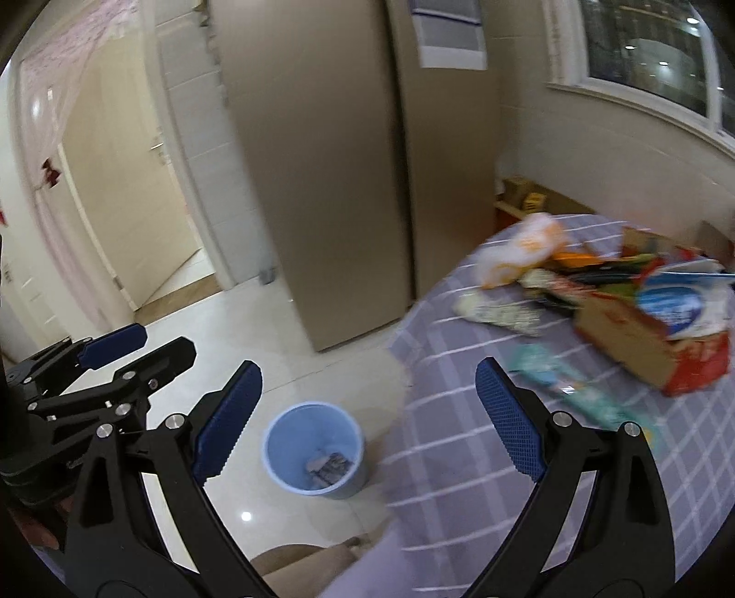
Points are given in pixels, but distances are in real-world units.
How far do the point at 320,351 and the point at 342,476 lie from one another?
524 millimetres

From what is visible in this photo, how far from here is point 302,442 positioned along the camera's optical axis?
0.705m

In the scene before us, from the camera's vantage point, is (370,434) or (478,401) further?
(370,434)

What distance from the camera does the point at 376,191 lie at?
81.3 centimetres

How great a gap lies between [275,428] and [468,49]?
1261 mm

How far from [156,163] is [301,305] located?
173.7 cm

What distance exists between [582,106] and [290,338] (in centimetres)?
165.0

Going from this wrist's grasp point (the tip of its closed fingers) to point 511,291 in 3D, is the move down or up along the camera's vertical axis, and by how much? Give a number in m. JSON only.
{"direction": "up", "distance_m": 0.029}

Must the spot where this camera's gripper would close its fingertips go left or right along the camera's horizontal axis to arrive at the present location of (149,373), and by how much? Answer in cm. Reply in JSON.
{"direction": "left", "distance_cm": 10.2}

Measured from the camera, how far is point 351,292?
3.211 feet

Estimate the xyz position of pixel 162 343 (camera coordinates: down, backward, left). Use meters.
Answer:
(0.331, -1.225, 1.142)

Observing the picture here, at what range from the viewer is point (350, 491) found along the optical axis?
583 mm

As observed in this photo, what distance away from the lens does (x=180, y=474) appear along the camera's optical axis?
0.148ft

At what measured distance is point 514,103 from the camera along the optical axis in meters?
1.085

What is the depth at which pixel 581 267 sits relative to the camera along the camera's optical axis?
0.200m

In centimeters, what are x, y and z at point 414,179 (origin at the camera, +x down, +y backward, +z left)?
(-32.7, -84.3, -14.1)

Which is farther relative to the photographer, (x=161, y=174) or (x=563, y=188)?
(x=161, y=174)

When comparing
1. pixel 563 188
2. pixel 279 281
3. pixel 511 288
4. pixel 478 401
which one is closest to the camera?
pixel 478 401

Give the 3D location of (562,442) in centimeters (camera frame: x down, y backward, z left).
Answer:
(4.4, -5.5, -5.3)

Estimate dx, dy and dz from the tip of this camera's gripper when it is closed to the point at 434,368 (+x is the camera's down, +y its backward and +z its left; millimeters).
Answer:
(27, -71, -47)

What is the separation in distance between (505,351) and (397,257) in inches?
31.63

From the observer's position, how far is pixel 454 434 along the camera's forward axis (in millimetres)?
155

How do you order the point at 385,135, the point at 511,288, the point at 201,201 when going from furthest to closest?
the point at 201,201
the point at 385,135
the point at 511,288

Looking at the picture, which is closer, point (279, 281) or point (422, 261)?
point (422, 261)

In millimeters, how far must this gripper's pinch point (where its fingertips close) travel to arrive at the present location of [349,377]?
922

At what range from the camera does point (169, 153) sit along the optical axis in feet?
3.298

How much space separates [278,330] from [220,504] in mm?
798
